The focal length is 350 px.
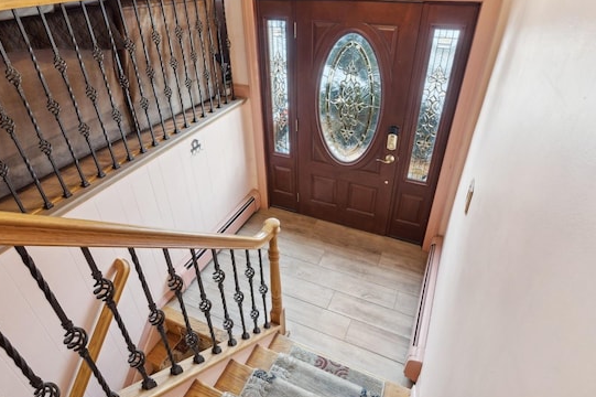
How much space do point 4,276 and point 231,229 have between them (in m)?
1.97

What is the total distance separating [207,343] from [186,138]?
1.55 metres

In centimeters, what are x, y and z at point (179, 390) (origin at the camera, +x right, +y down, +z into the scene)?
(-51, 82, 151)

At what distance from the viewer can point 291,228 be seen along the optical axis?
11.7 ft

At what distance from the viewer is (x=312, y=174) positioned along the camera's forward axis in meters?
3.42

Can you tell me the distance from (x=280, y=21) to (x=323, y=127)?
36.9 inches

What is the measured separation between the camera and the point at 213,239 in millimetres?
1396

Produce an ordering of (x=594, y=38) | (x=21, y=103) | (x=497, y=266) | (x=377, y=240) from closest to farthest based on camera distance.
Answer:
(x=594, y=38)
(x=497, y=266)
(x=21, y=103)
(x=377, y=240)

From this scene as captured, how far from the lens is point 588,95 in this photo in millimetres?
587

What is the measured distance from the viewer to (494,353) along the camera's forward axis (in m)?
0.85

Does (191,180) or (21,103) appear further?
(191,180)

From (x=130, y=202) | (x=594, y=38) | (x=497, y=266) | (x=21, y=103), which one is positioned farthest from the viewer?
(x=130, y=202)

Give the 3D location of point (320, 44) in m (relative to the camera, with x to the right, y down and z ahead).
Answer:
(0.17, -1.23, 2.76)

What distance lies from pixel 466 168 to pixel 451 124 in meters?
0.45

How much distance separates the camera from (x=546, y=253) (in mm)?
649

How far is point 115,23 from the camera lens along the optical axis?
2102 millimetres

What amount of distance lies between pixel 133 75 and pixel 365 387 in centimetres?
247

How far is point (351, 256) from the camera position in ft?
10.6

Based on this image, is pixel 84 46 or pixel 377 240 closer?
pixel 84 46

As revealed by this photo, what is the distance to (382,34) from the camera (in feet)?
8.31

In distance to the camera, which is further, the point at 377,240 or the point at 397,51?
the point at 377,240

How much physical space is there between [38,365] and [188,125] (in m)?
1.75

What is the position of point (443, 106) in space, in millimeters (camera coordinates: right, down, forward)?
(1092, -693, 2617)
